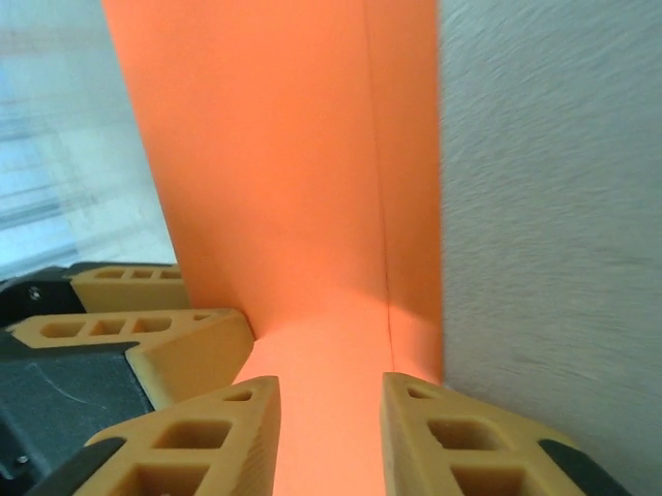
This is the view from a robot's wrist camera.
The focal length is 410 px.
<question>Need depth of pixel x=457, y=248 from the camera.
A. 3.0 inches B. 5.3 inches</question>
<answer>A. 3.0 inches</answer>
<question>what is distance between pixel x=291, y=363 and pixel x=322, y=33
A. 2.1 inches B. 3.9 inches</question>
<answer>B. 3.9 inches</answer>
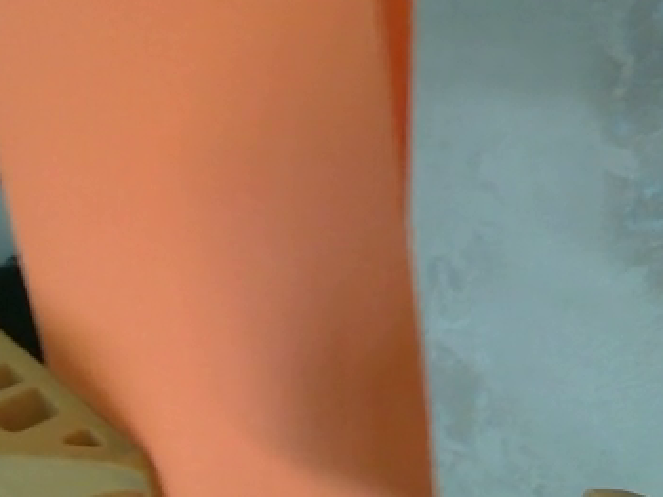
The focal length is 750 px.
<question>Need depth of pixel x=593, y=286 from the camera.
A. 10.6 inches B. 5.2 inches</question>
<answer>A. 10.6 inches</answer>
<question>what is distance between pixel x=593, y=286 and pixel x=301, y=48
A. 4.1 inches B. 8.2 inches</question>
<answer>B. 8.2 inches</answer>
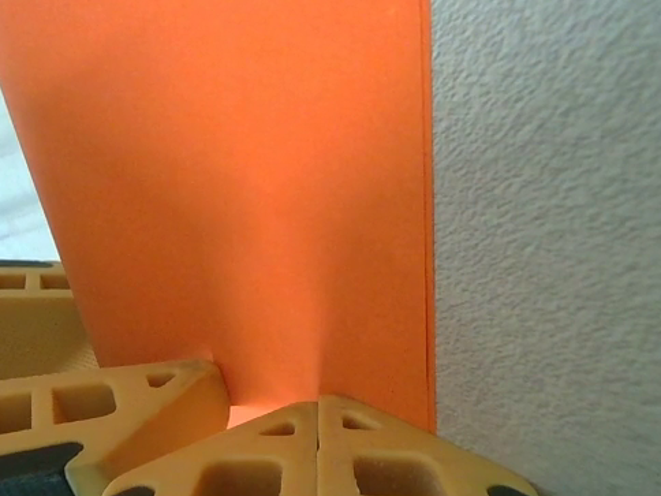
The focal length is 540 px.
<question>Need depth of pixel x=365, y=207 from the camera.
A. 11.6 inches B. 5.5 inches C. 2.6 inches</question>
<answer>C. 2.6 inches</answer>
<question>what is distance between pixel x=175, y=116 and pixel x=85, y=155
A. 0.2 inches B. 1.0 inches C. 0.4 inches</question>
<answer>B. 1.0 inches</answer>
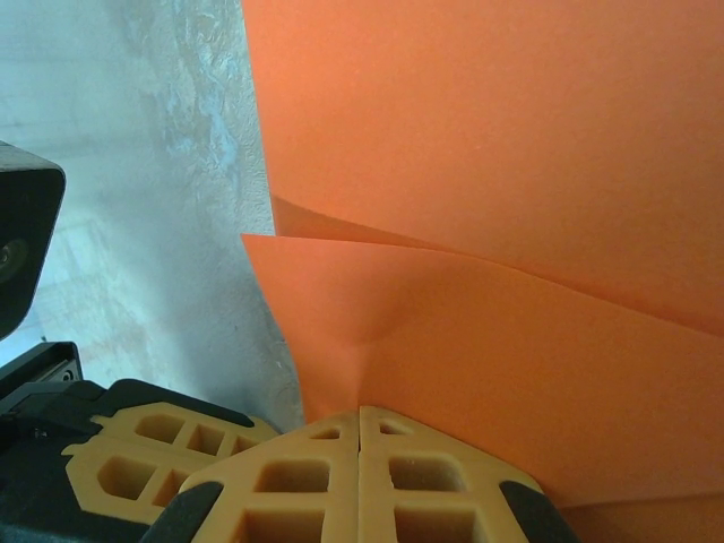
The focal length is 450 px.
<question>Need depth of pixel x=197, y=80 from the camera.
A. 4.1 inches B. 2.8 inches C. 1.8 inches D. 1.2 inches</question>
<answer>A. 4.1 inches</answer>
<question>what is distance between pixel x=587, y=54 and pixel x=197, y=80
A. 3.5 inches B. 6.6 inches</question>
<answer>A. 3.5 inches</answer>
